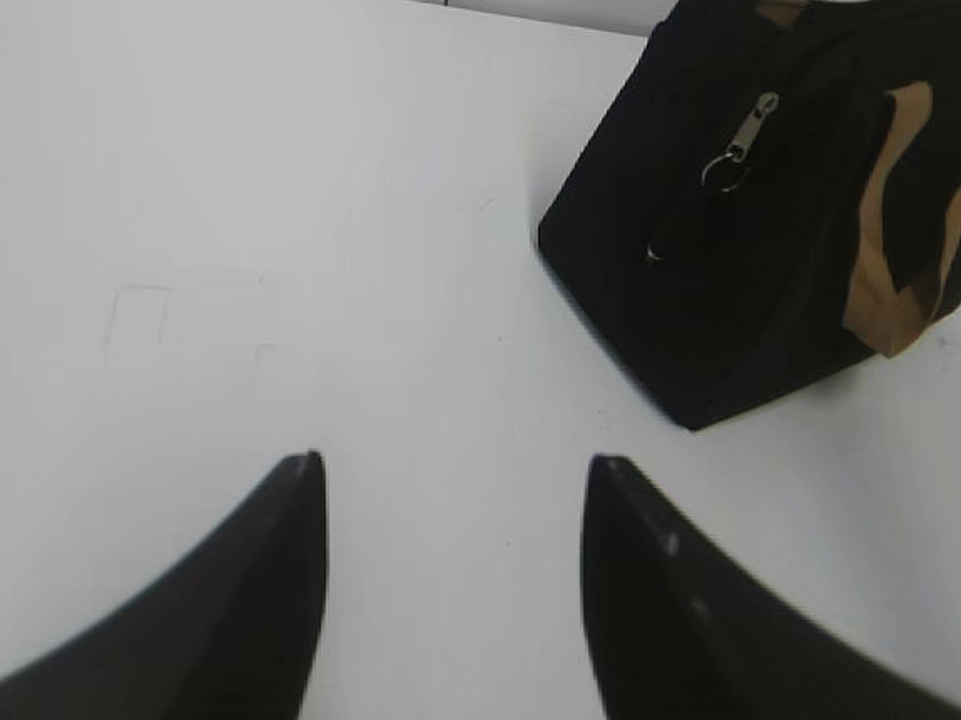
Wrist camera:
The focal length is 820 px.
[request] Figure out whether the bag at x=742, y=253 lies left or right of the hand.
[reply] right
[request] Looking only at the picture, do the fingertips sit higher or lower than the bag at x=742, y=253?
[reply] lower
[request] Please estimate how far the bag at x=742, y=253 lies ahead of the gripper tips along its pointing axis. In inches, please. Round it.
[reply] about 10in
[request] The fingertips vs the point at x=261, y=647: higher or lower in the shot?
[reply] higher
